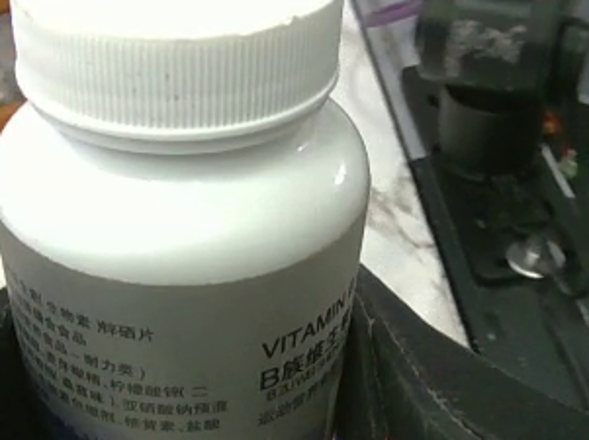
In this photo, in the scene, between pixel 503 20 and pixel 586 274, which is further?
pixel 586 274

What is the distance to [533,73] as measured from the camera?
0.394 m

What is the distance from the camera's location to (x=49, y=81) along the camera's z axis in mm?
78

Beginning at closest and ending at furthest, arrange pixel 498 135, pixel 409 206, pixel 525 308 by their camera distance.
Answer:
1. pixel 525 308
2. pixel 498 135
3. pixel 409 206

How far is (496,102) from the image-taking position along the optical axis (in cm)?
44.2

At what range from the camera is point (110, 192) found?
0.273 ft

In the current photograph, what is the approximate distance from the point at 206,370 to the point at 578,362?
355 mm

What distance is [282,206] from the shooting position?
87 mm

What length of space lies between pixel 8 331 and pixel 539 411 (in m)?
0.071

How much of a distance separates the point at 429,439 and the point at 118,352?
3.7cm

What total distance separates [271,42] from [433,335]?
0.163 feet

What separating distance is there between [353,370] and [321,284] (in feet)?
0.096

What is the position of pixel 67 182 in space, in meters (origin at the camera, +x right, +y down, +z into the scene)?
(-0.026, -0.004, 0.085)

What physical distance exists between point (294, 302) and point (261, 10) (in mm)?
35

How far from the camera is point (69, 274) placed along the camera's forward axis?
8.6cm

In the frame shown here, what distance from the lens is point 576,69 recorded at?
402 mm

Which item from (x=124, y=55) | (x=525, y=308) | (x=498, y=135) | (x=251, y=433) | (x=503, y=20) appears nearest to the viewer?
(x=124, y=55)

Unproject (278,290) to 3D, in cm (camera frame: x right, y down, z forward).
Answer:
(-0.2, 0.8, 9.0)

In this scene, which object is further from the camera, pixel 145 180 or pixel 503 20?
pixel 503 20

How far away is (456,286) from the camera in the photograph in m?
0.445

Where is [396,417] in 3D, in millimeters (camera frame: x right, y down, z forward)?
(12, 24, 94)

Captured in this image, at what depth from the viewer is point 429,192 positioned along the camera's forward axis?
1.612 feet

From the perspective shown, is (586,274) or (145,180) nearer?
(145,180)
